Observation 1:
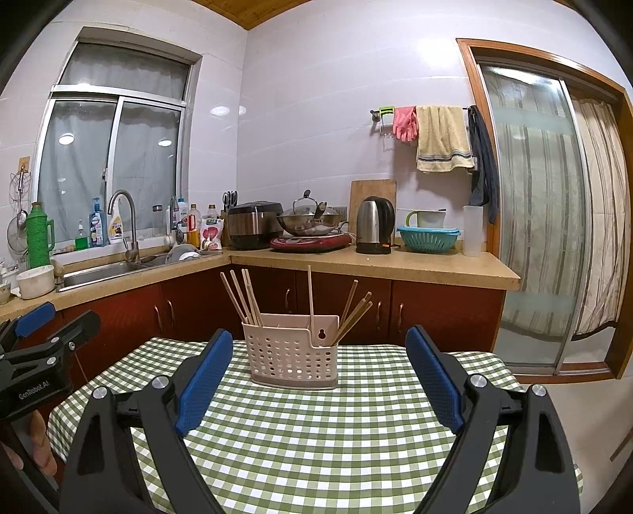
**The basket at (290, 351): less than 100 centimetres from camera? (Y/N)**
Y

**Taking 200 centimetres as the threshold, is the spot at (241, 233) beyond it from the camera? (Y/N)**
N

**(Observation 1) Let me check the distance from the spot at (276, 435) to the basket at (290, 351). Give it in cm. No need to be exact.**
16

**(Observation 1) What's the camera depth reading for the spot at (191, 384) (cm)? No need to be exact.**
7

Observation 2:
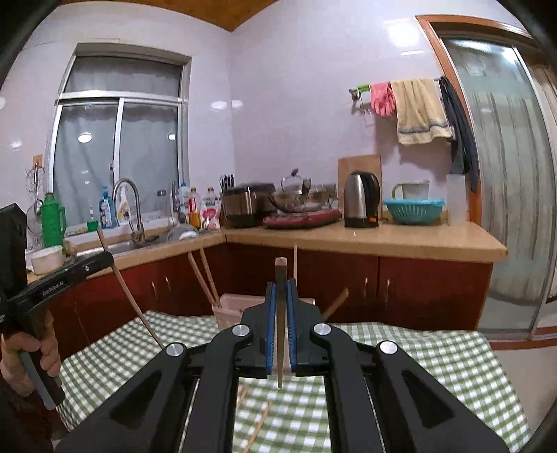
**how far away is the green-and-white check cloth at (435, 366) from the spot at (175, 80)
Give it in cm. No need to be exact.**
237

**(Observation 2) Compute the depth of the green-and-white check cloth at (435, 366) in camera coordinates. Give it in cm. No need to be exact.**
28

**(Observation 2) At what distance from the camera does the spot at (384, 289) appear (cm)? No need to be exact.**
59

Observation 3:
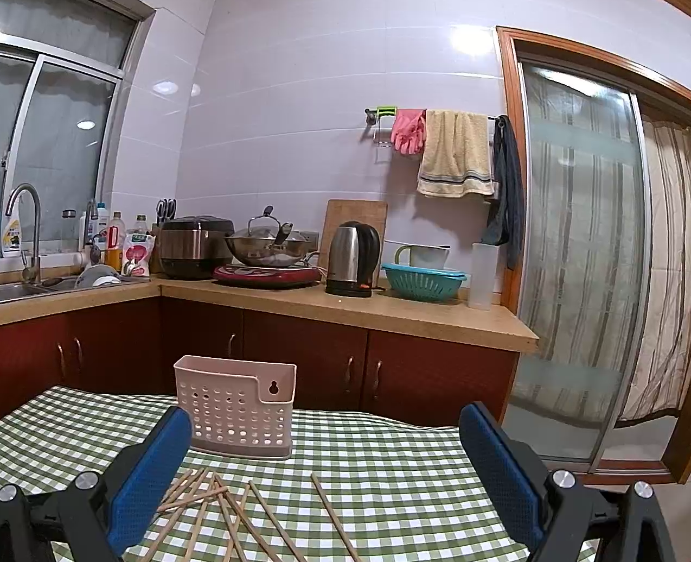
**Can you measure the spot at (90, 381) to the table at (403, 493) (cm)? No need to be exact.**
89

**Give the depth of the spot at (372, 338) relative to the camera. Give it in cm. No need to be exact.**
80

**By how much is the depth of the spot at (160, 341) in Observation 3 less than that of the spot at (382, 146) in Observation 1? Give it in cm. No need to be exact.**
16

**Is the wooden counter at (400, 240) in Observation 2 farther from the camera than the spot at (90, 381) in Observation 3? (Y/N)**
N

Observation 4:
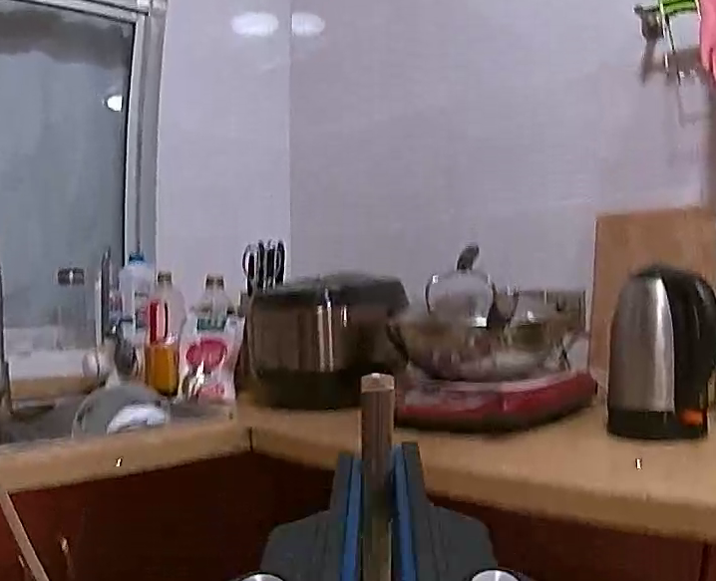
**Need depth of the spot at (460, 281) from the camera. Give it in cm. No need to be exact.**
90

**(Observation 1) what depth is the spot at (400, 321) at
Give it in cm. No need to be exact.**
74

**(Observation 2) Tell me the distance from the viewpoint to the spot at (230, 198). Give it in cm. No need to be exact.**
113

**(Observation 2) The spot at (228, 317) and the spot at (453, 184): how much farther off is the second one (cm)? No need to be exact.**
27

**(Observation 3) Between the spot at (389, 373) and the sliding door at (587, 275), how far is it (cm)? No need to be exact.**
123

